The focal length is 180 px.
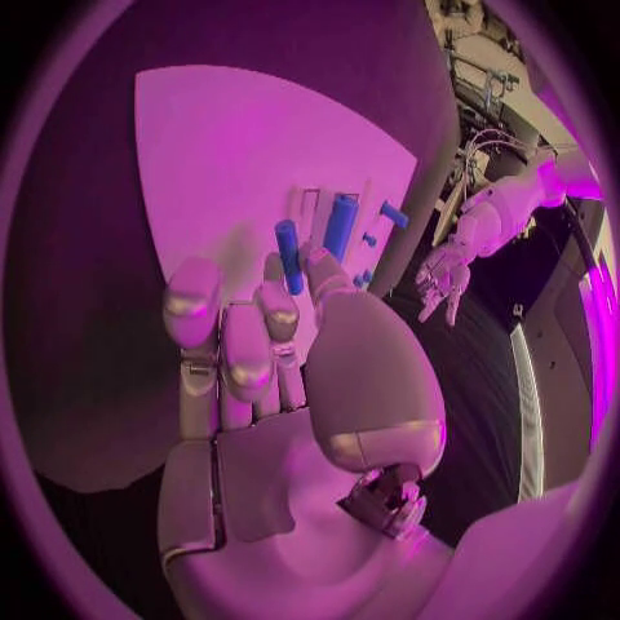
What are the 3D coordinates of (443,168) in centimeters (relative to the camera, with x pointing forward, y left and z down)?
(39.5, -45.5, -37.2)

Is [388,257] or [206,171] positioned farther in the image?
[388,257]

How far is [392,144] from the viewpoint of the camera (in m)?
0.18

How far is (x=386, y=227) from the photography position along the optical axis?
1.011ft

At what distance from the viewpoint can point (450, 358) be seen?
1.02 meters

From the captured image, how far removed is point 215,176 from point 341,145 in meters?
0.12

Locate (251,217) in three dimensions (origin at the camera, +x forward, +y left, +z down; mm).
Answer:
(126, 43, -58)

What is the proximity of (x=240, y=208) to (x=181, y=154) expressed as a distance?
0.05 meters

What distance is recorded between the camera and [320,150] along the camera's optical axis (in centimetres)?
13.1

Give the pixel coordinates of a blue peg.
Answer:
[288, 253]

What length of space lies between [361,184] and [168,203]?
0.20 metres

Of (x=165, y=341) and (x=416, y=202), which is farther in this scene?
(x=416, y=202)

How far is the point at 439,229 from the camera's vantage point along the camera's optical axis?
3.891ft

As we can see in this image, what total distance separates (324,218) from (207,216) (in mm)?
107

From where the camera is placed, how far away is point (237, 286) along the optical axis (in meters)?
0.15

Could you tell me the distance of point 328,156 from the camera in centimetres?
14.0

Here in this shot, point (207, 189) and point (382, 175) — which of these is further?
point (382, 175)

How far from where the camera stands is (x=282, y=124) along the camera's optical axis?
98 mm
